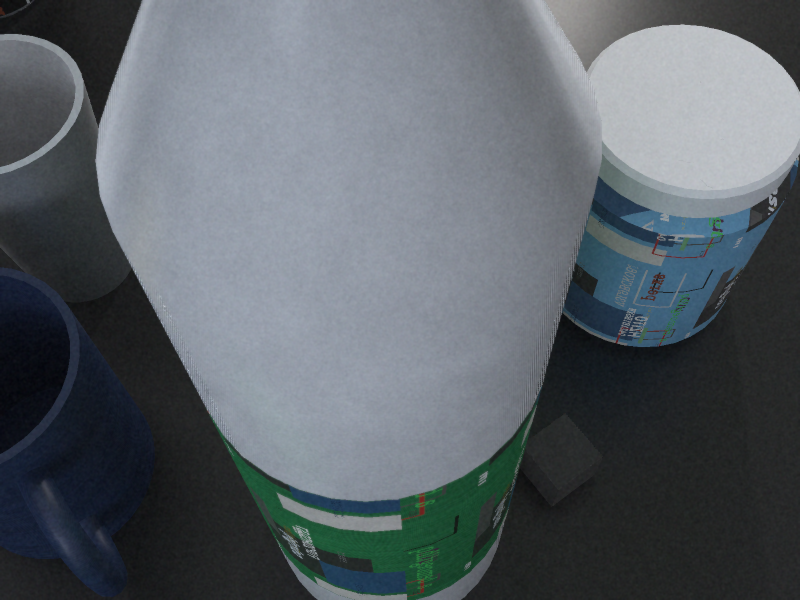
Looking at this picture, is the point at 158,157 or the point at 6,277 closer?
the point at 158,157

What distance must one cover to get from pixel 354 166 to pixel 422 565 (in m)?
0.174

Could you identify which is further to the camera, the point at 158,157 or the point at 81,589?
the point at 81,589

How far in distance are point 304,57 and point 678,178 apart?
214mm

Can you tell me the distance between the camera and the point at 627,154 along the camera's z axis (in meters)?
0.312

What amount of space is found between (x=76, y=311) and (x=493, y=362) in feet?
0.965

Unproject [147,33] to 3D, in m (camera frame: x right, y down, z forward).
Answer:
(-0.036, -0.038, 0.135)

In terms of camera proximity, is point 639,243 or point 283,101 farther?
point 639,243

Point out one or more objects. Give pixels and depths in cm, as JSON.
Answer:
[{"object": "mug", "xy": [68, 441], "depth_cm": 30.1}, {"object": "jar", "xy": [680, 180], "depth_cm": 30.6}]

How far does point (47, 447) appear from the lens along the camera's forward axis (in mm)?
292

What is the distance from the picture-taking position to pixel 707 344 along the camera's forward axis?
1.312 feet

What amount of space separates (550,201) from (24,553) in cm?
29.0

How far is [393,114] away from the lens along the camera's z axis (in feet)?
0.408

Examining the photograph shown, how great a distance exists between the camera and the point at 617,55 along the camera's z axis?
1.092 feet

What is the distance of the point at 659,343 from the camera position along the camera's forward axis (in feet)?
1.283

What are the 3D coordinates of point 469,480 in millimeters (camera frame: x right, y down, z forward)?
(16, 42, 220)

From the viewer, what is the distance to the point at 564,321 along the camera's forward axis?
0.407 meters

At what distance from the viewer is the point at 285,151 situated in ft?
0.415
